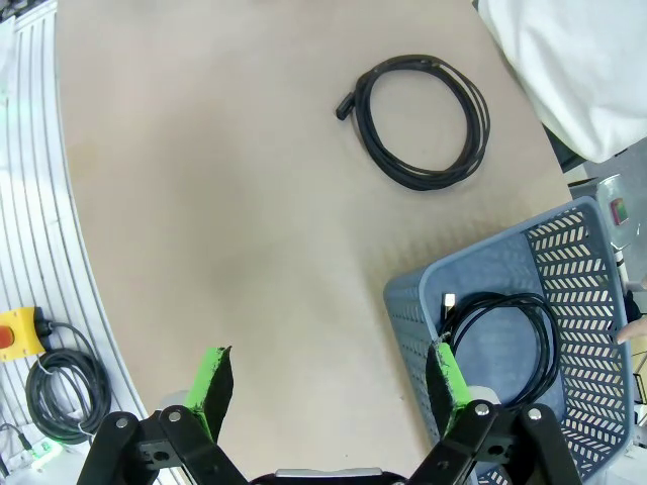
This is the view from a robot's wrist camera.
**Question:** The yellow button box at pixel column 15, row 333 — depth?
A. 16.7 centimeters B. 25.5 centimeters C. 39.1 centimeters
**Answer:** C

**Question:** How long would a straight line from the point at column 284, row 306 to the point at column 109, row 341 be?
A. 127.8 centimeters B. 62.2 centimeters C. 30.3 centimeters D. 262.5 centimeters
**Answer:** C

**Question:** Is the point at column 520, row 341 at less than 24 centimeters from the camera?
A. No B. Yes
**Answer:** A

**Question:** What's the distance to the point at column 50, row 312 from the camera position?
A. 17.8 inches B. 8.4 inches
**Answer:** A

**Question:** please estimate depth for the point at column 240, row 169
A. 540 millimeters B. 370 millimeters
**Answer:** B

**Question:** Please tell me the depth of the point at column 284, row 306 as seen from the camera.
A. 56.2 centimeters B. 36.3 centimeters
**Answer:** B

